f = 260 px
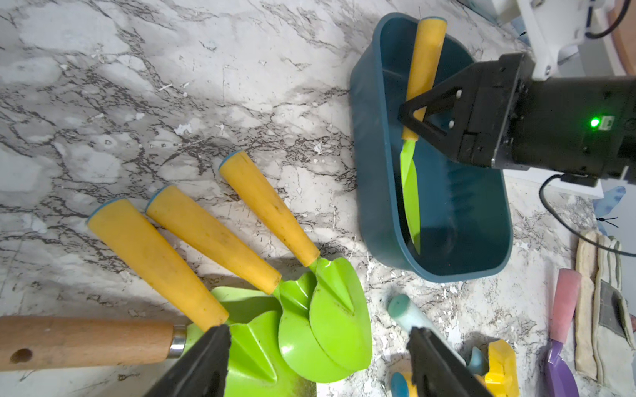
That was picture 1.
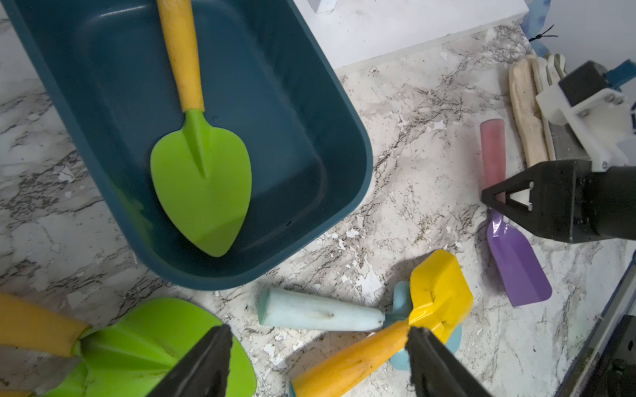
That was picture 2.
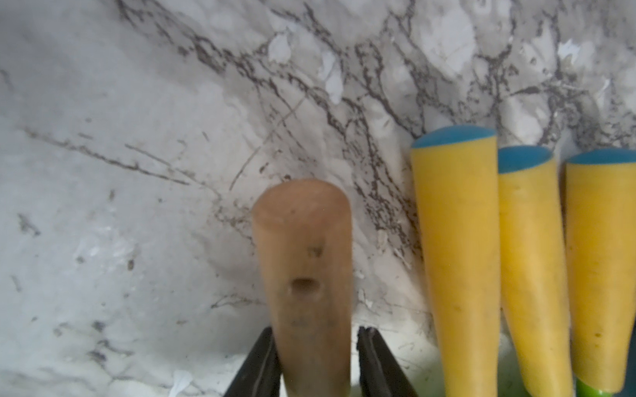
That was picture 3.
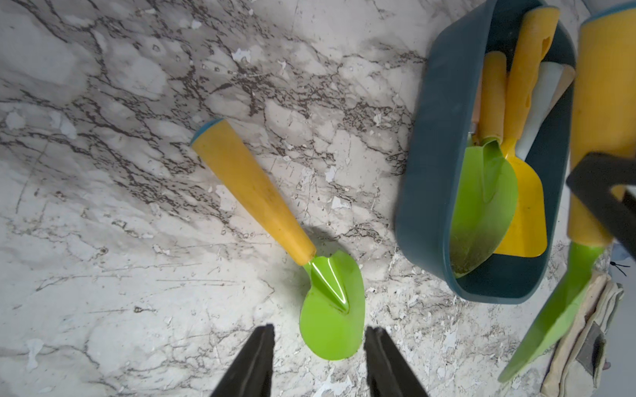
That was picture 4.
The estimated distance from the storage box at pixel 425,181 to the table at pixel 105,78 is 221 mm.
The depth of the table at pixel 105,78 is 141 mm.
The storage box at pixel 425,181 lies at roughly 210 mm from the camera.
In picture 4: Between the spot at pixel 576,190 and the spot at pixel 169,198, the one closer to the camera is the spot at pixel 576,190.
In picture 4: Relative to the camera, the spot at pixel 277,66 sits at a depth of 184 mm.
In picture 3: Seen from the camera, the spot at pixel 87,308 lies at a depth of 79 mm.
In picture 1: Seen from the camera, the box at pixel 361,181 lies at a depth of 258 mm.
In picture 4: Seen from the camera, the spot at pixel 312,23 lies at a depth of 193 mm.
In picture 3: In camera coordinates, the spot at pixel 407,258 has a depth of 107 mm.
